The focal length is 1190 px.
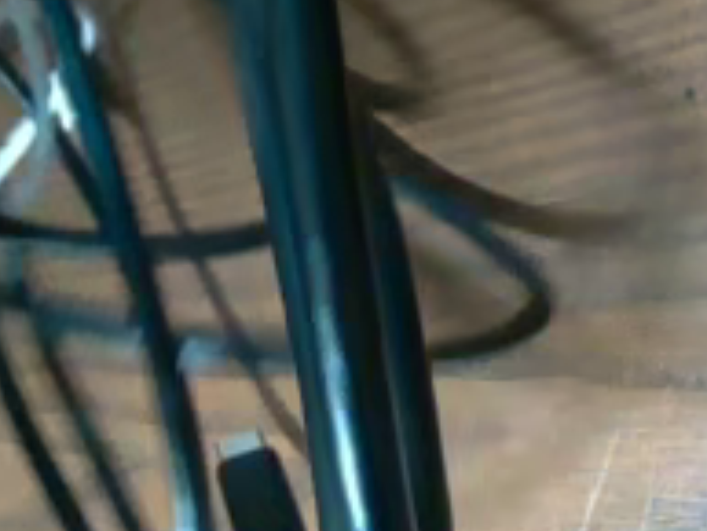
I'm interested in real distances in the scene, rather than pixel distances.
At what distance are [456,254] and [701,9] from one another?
0.061 m

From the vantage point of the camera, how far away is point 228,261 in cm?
25.5

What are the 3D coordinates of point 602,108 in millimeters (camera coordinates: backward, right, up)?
(-189, 40, 25)

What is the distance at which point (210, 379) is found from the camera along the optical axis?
0.262 meters

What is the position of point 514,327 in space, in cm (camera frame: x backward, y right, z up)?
(-20.5, 2.8, -1.1)

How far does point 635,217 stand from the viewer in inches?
7.35

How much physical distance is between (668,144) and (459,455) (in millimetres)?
70

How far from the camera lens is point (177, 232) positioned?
0.266 metres

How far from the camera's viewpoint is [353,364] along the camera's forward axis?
9.0 centimetres

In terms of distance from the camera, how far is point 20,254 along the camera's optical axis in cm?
31.0

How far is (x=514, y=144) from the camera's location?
0.201m

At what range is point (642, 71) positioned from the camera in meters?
0.183

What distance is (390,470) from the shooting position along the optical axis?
0.089 m

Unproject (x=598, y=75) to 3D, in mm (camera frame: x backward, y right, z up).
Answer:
(-189, 39, 30)
